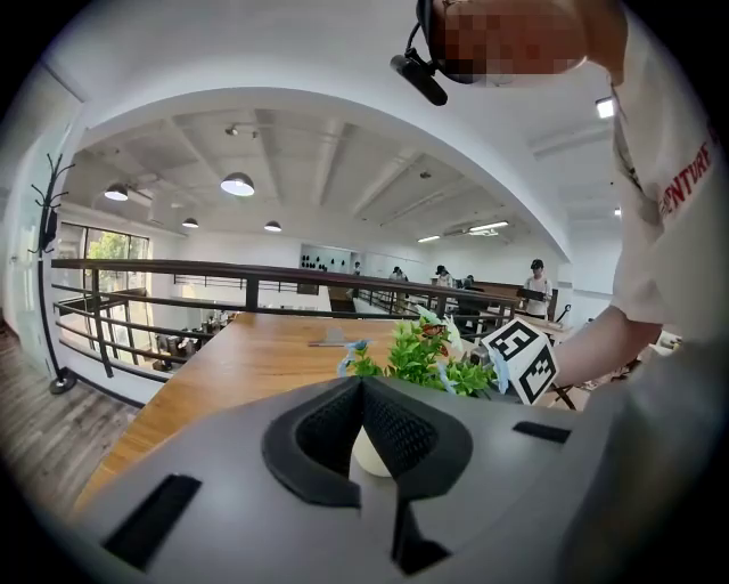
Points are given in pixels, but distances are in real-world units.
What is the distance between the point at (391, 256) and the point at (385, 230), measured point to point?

96.9 centimeters

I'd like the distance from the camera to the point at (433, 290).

113.4 centimeters

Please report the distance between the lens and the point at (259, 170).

343.1 centimeters

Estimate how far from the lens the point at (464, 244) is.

543.2 centimeters

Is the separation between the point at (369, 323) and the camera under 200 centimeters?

yep

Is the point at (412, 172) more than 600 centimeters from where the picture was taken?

nope

